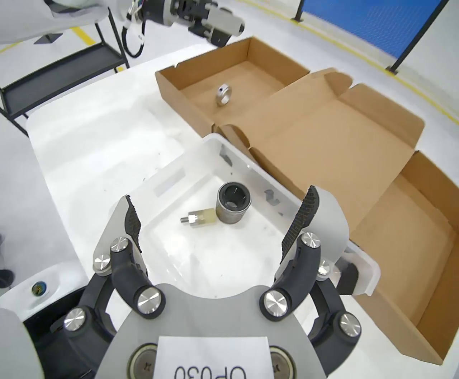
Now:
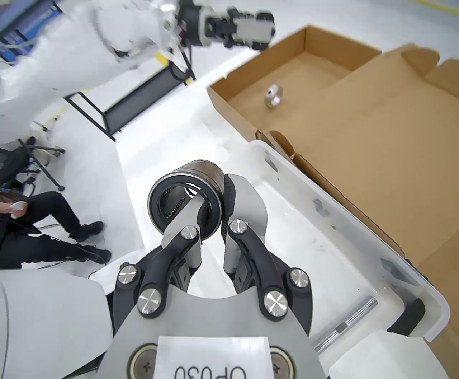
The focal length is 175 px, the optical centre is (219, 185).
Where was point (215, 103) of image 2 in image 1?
[163, 91]
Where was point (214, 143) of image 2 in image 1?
[161, 135]
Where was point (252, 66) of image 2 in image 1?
[202, 62]
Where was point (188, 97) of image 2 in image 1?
[127, 80]
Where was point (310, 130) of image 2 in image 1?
[259, 130]
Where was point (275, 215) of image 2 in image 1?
hidden
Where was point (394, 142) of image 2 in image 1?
[321, 144]
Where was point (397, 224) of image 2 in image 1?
hidden
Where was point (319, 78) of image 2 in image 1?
[261, 86]
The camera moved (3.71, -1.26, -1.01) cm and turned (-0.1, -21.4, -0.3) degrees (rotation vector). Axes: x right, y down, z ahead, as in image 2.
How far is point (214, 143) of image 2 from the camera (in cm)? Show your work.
Same point in image 1: (161, 135)
Lens distortion: small
Without the rotation = (161, 135) rotated by (0.1, 21.4, 0.3) degrees = (229, 137)
Parallax in x = 229 − 214 = 15 px
Pixels from centre = 229 − 219 = 10 px
Depth = (focal length × move right − pixels from centre × move ahead) ÷ parallax = (175 × 3.71 − 10 × (-1.01)) ÷ 15 = (649.25 − (-10.1)) ÷ 15 = 659.35 ÷ 15 = 44.0 cm
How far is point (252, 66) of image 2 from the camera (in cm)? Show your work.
Same point in image 1: (202, 62)
Lens distortion: too large to triangulate
Depth by eye ≈ 44.5 cm
